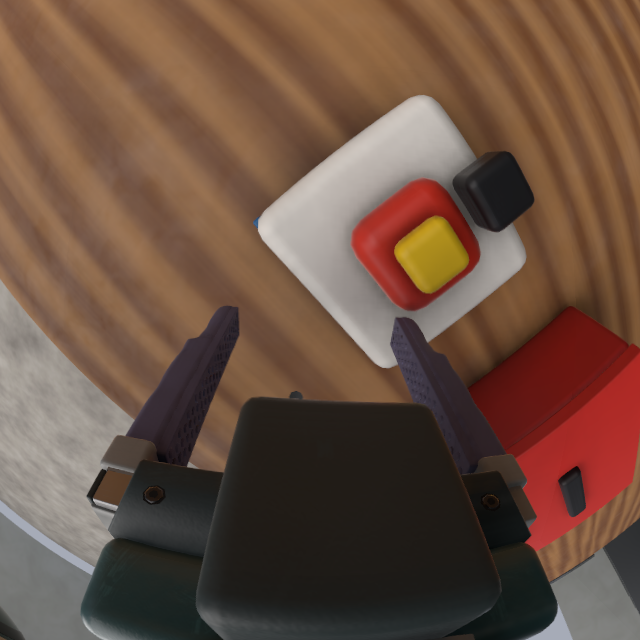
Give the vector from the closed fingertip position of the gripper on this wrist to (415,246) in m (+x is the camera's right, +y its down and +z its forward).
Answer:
(0.044, -0.035, -0.032)

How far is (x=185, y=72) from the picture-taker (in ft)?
0.560

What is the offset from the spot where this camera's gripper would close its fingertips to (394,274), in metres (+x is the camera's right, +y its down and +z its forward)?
(0.039, -0.026, -0.012)

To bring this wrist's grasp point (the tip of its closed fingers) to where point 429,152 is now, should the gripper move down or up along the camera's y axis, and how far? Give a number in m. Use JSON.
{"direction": "up", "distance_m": 0.092}

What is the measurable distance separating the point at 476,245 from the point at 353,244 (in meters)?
0.065

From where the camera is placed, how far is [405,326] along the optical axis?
156 millimetres

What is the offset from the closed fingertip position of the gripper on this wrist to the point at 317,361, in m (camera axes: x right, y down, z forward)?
(0.000, 0.031, 0.102)

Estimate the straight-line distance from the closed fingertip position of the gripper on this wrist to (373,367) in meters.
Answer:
0.123

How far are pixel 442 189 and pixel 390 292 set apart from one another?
0.195ft

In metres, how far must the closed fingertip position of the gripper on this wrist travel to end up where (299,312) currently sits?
0.085

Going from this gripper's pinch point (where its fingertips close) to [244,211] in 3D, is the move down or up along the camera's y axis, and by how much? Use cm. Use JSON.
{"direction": "up", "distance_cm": 8.0}

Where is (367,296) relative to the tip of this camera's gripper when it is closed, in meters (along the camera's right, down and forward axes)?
(0.029, -0.017, 0.016)

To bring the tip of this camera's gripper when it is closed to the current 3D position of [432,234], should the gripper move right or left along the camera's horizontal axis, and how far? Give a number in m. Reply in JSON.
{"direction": "right", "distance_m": 0.051}

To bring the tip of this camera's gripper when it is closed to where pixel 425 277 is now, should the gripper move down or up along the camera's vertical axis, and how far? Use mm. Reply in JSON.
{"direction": "up", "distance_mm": 23}

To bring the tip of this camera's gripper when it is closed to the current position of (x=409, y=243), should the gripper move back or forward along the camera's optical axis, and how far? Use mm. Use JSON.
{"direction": "back", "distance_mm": 31}

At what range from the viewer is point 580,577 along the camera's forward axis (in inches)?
91.97

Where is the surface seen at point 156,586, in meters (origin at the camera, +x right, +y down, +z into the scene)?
(-0.025, 0.041, 0.034)

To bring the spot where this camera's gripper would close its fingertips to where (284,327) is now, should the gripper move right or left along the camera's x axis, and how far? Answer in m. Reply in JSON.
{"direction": "left", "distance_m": 0.026}

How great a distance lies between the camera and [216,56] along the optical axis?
0.550 feet

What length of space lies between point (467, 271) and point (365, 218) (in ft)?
0.200
